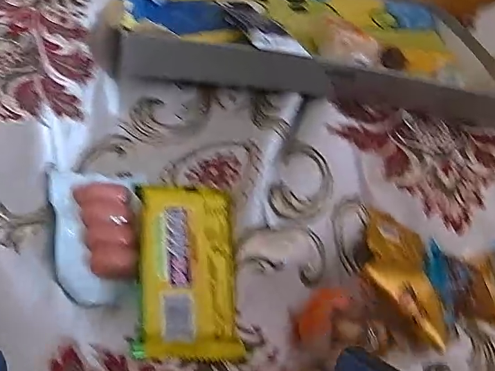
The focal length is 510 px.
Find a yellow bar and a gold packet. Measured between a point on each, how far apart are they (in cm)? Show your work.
Yellow bar: pixel (185, 276), depth: about 28.2 cm
Gold packet: pixel (401, 276), depth: about 26.5 cm
Gap across the image: about 12.0 cm
Depth gap = 28.2 - 26.5 = 1.7 cm
Total distance = sqrt(gap across the image^2 + depth gap^2) = sqrt(12.0^2 + 1.7^2) = 12.1 cm
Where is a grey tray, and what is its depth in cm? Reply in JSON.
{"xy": [221, 68], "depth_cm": 38.1}
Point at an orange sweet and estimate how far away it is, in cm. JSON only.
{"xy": [325, 311], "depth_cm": 26.7}
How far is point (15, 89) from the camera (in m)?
0.34
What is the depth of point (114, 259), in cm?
29.0
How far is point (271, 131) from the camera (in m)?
0.35
